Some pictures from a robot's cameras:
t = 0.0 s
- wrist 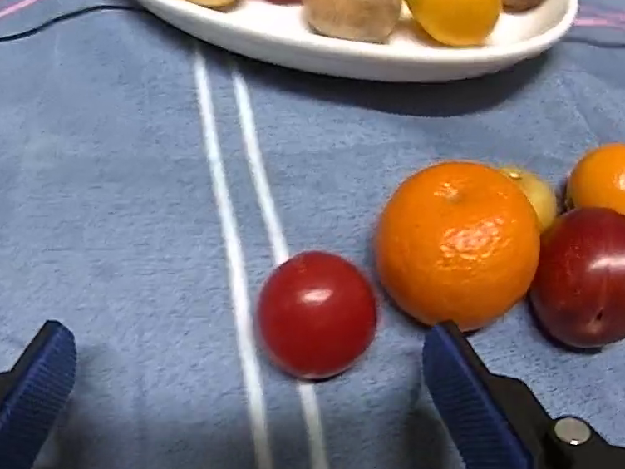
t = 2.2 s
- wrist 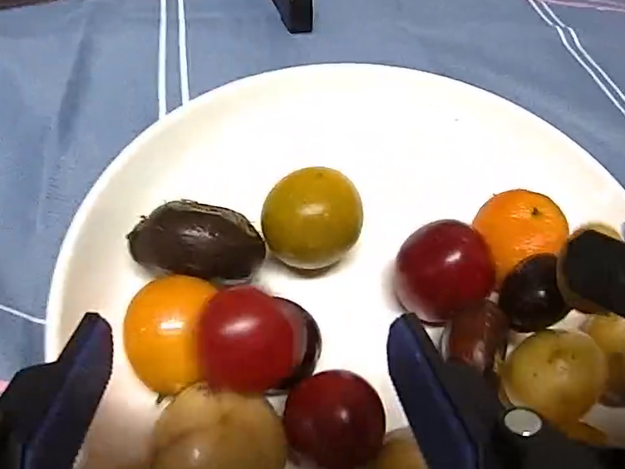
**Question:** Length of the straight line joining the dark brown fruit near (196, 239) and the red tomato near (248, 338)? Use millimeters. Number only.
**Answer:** 48

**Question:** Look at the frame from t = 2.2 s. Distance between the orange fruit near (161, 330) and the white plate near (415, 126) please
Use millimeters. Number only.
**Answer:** 162

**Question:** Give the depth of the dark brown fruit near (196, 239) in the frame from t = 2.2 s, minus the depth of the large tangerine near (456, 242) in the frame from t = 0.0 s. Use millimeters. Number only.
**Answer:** 53

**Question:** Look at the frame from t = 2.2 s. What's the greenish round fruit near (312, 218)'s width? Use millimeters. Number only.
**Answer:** 38

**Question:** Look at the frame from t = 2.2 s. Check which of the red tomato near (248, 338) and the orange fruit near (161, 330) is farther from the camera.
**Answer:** orange fruit

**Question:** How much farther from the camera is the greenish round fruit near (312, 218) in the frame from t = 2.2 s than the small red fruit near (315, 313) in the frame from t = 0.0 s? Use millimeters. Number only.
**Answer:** 68

